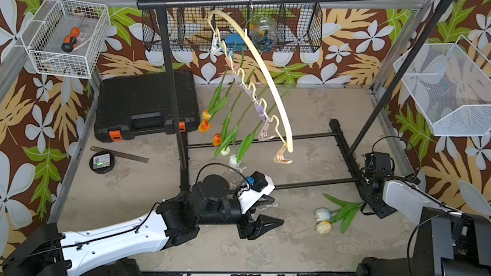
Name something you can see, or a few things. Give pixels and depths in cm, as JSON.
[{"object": "black metal clothes rack", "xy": [162, 3], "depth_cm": 50.2}, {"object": "red black screwdriver", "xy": [69, 44], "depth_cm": 81.0}, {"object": "white wire basket", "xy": [65, 38], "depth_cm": 81.4}, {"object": "black plastic tool case", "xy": [132, 109], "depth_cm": 107.3}, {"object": "white mesh basket", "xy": [459, 92], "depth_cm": 82.1}, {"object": "metal ruler", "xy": [126, 156], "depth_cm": 101.8}]
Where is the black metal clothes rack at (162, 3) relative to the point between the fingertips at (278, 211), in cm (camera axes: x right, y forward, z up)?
-23.8, -18.2, 42.1
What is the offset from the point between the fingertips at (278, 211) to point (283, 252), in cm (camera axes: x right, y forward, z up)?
4.2, 14.4, -16.6
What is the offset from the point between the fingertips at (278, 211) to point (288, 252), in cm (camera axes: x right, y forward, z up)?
5.6, 14.3, -16.5
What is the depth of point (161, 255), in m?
0.82
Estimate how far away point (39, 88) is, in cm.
86.9
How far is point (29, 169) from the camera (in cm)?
82.5
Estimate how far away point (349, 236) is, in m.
0.85
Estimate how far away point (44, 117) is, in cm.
89.4
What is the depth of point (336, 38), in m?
1.09
